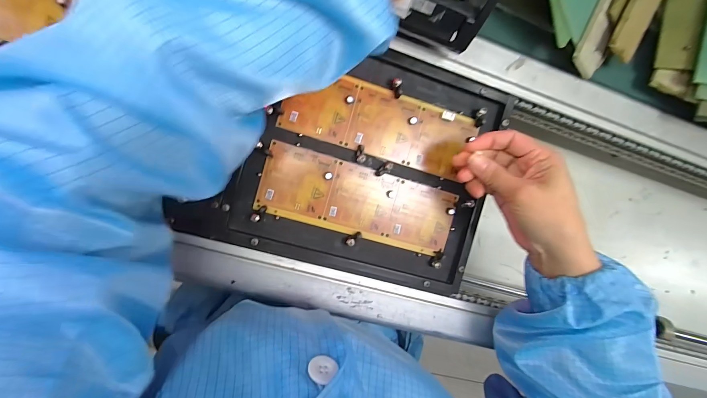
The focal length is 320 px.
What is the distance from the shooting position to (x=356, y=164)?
34.0cm

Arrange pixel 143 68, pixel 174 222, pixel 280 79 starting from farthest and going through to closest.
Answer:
pixel 174 222
pixel 280 79
pixel 143 68

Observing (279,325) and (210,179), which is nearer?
(210,179)

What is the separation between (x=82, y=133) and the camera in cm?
13.7

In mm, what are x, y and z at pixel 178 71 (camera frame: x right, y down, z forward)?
(-81, -59, 146)

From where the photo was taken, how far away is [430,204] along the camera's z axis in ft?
1.162

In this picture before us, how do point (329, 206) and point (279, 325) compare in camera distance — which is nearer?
point (279, 325)

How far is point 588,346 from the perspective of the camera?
0.273m

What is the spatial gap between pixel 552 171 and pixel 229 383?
0.290 meters

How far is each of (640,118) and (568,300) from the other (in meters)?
0.277

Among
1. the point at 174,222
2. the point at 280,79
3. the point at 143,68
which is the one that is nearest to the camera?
the point at 143,68

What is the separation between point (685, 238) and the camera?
521 millimetres

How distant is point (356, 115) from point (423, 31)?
101 millimetres

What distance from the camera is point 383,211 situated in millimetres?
348

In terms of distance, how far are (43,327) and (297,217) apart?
0.704 feet

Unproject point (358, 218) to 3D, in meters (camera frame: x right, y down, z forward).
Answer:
(0.005, 0.021, 0.344)

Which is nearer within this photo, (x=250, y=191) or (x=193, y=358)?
(x=193, y=358)

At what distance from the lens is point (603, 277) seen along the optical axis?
252 mm

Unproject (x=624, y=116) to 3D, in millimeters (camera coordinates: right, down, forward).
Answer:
(326, -99, 382)

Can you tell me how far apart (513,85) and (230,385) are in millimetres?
383

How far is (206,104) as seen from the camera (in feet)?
0.545

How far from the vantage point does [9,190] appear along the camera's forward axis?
0.433 ft

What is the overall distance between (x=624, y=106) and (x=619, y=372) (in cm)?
29.6
